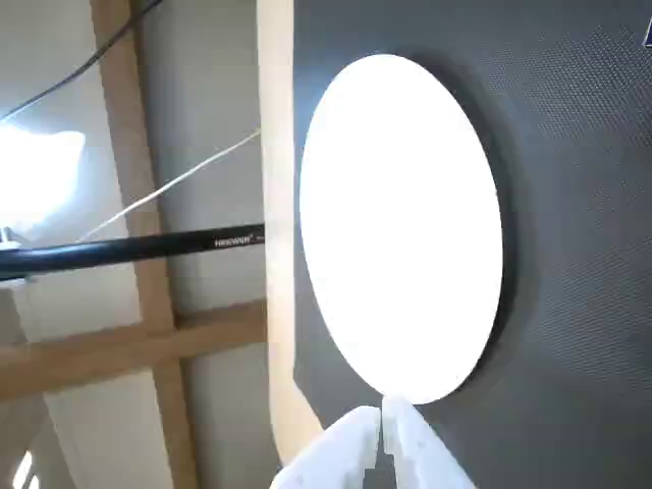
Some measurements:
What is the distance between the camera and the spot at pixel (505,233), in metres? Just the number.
0.124
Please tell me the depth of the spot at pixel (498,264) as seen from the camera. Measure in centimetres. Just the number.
12.4
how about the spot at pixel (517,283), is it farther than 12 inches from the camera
no
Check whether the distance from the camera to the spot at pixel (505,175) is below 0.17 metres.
yes
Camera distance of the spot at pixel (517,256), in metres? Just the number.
0.121
